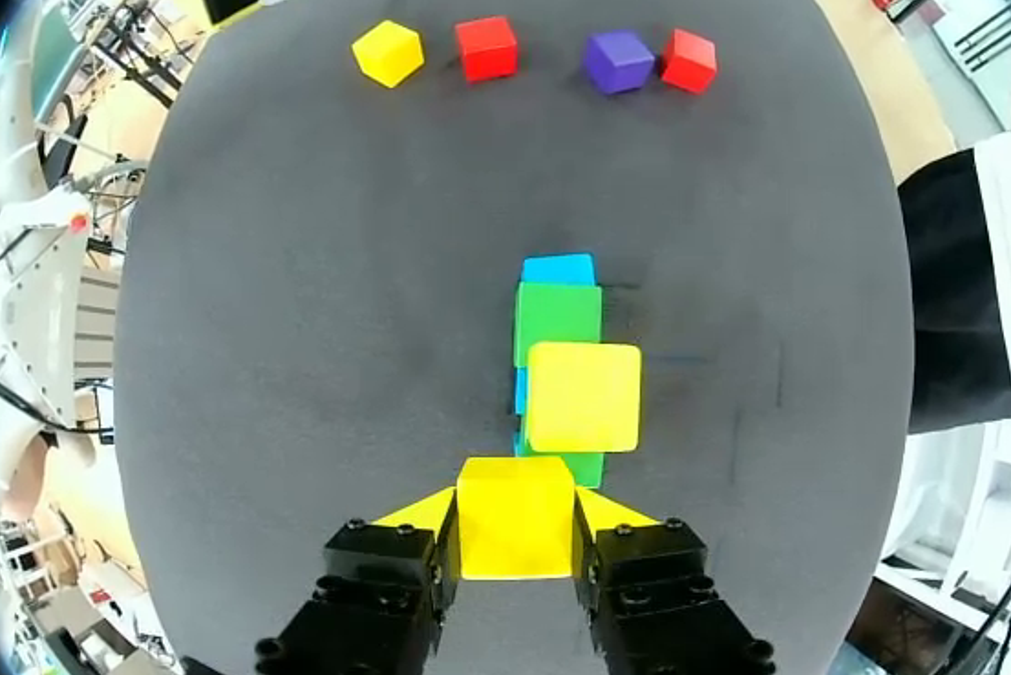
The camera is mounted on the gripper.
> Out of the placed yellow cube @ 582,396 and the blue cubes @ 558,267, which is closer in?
the placed yellow cube
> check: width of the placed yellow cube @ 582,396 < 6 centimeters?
yes
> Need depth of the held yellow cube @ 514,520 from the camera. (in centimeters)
roughly 9.2 centimeters
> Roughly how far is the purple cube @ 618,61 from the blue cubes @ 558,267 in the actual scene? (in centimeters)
roughly 13.4 centimeters
